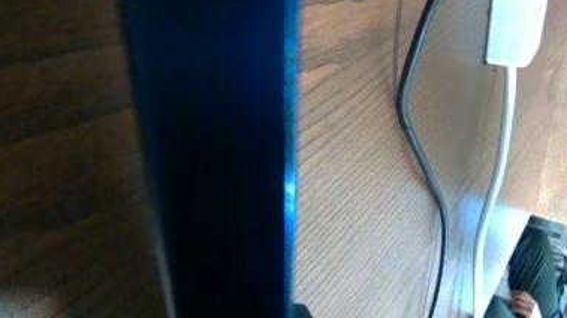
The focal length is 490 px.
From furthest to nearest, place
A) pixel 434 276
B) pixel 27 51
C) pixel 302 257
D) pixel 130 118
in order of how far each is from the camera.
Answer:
pixel 434 276
pixel 302 257
pixel 130 118
pixel 27 51

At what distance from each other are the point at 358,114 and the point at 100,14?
0.419ft

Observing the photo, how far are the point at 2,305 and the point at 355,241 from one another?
16.5 centimetres

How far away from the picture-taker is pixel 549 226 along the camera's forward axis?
208.8 centimetres

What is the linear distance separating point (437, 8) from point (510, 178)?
1.228 feet

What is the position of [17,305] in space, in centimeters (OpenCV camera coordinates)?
(-5.3, 2.9, 9.5)

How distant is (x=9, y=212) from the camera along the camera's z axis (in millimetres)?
89

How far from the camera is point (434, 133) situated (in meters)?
0.294

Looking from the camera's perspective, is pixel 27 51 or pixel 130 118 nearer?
pixel 27 51

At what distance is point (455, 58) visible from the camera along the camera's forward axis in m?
0.294

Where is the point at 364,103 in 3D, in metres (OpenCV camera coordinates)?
(0.034, -0.023, 0.205)

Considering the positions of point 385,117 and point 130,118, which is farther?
point 385,117

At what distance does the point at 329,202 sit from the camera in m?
0.199

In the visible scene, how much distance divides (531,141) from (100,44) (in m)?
0.652

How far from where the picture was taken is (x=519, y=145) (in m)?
0.571

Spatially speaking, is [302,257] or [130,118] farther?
[302,257]

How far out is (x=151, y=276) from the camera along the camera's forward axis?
0.408 ft

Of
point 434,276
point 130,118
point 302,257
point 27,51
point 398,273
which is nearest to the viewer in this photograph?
point 27,51

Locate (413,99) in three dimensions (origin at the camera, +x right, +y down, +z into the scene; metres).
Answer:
(0.067, -0.031, 0.252)

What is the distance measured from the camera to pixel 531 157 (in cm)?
67.9

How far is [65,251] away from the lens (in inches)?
3.97

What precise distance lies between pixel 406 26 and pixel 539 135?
0.550 meters

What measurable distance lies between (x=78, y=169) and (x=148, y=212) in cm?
2.4
